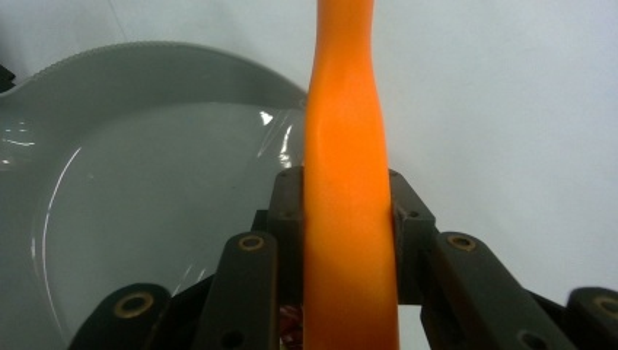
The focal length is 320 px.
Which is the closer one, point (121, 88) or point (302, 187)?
point (302, 187)

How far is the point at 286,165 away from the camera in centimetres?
17.6

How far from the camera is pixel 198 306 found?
2.59 inches

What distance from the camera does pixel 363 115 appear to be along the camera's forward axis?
0.092 meters

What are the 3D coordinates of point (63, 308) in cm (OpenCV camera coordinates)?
(-12.3, 6.7, 15.8)

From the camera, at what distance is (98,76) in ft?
0.533

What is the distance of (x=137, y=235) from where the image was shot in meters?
0.168

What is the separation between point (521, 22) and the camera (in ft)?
0.646

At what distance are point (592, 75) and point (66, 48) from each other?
332 mm

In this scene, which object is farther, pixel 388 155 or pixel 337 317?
pixel 388 155

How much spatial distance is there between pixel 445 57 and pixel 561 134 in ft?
0.252

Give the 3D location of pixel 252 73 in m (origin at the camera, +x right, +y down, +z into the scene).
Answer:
(-0.032, -0.059, 0.184)

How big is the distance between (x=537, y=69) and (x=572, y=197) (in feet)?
0.256

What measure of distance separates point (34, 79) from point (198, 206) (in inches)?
3.89

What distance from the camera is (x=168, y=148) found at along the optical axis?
0.185 meters

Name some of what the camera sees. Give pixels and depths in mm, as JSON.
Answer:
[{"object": "orange brush handle", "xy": [347, 168], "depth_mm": 86}]

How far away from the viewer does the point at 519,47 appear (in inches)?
7.52

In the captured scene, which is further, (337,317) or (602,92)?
(602,92)
